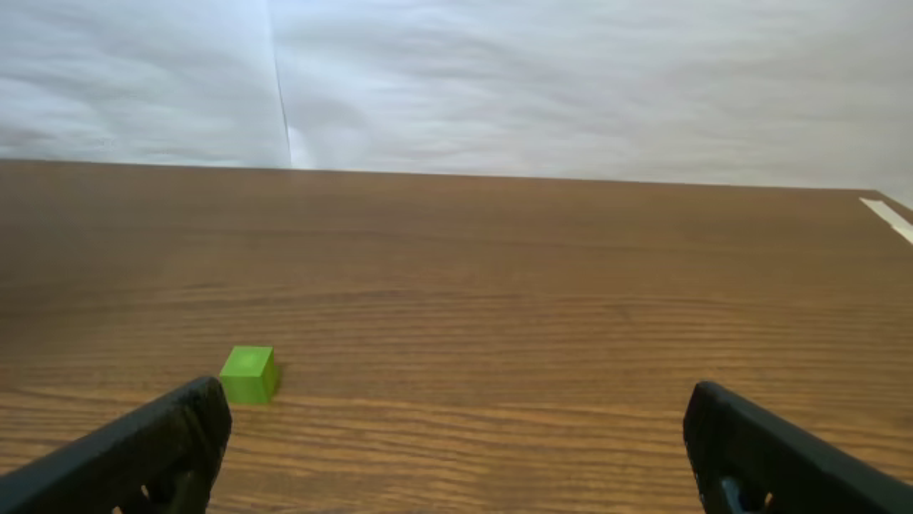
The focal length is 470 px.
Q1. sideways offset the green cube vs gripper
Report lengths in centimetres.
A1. Looks like 13.3 cm left.

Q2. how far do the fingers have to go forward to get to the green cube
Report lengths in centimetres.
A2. 14.9 cm.

